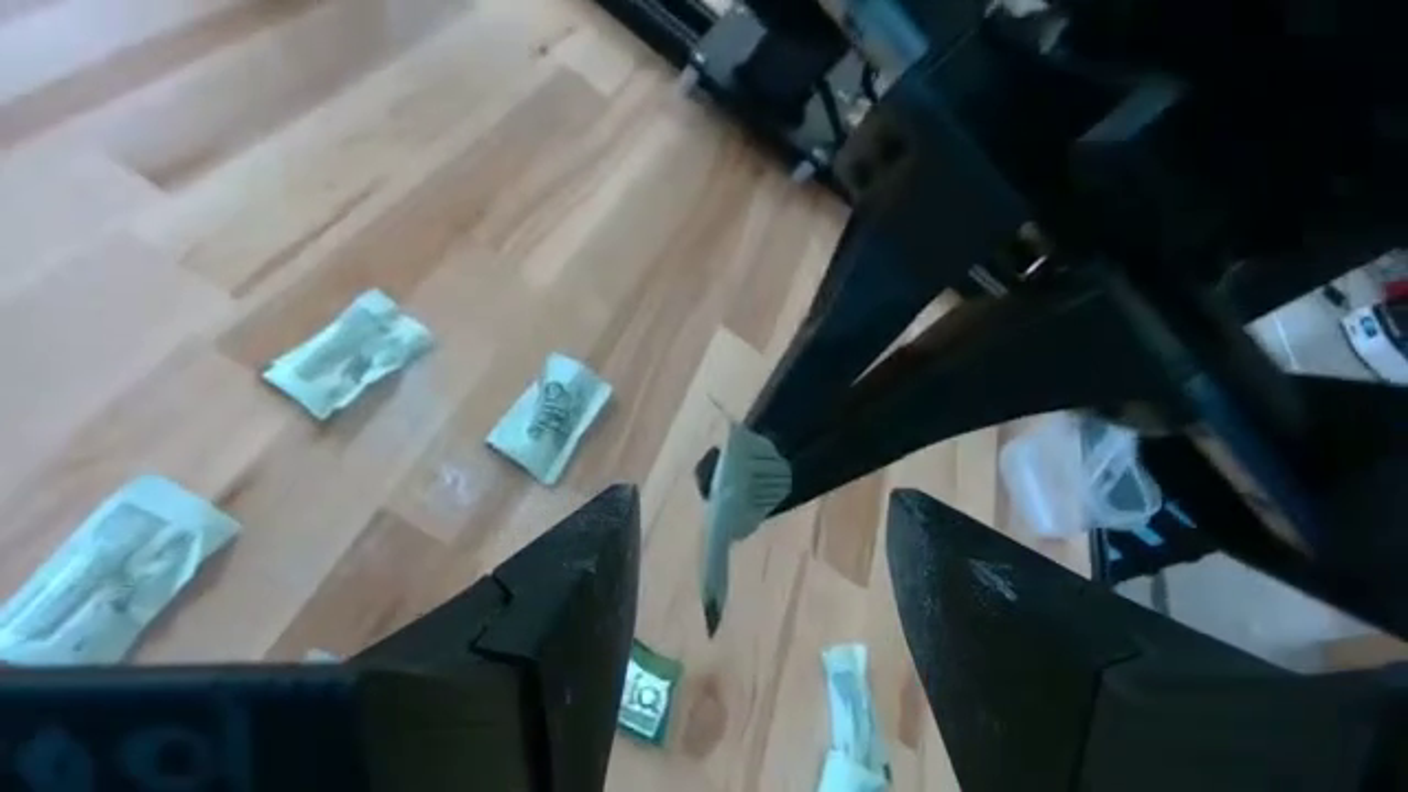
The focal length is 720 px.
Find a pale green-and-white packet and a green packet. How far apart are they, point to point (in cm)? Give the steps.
Pale green-and-white packet: at (375, 339), depth: about 28.8 cm
Green packet: at (652, 672), depth: about 27.9 cm
Difference across the image: about 17.3 cm
Depth difference = 28.8 - 27.9 = 0.9 cm
Distance = sqrt(difference across the image^2 + depth difference^2) = sqrt(17.3^2 + 0.9^2) = 17.3 cm
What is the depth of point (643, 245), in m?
0.406
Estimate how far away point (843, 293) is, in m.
0.124
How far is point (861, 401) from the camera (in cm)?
13.2
